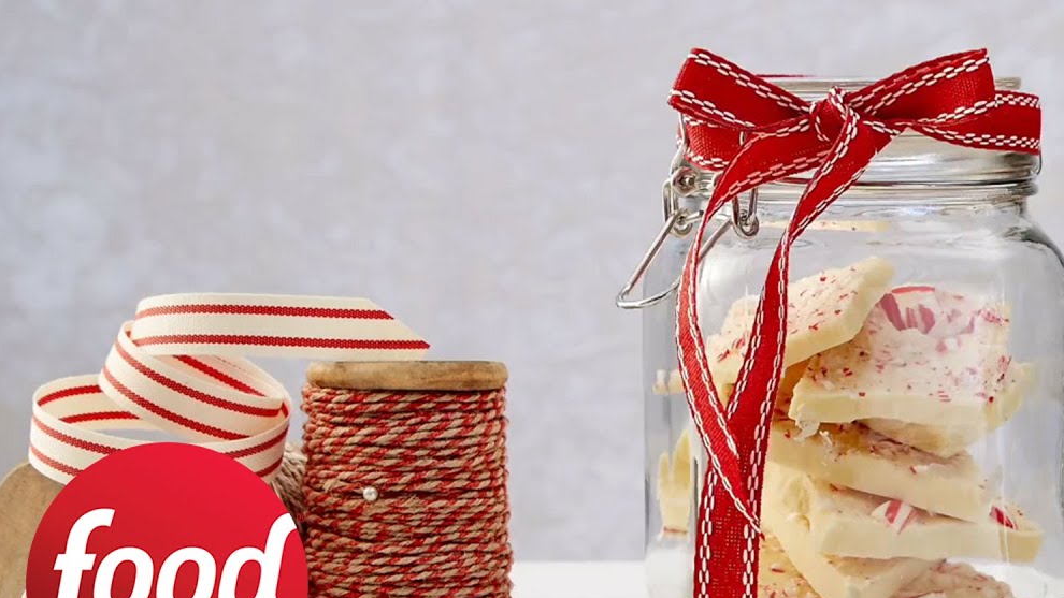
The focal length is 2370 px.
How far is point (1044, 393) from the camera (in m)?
0.637
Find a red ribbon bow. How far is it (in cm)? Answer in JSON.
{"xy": [748, 160], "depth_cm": 60.2}
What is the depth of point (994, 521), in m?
0.612
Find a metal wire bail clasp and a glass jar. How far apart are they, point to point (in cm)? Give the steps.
Metal wire bail clasp: at (684, 229), depth ~ 64.6 cm
Glass jar: at (880, 412), depth ~ 59.6 cm
Offset in the image plane ~ 7.0 cm
Depth offset = 64.6 - 59.6 = 5.0 cm
Distance = sqrt(offset in the image plane**2 + depth offset**2) = sqrt(7.0**2 + 5.0**2) = 8.6 cm
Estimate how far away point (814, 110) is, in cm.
60.6
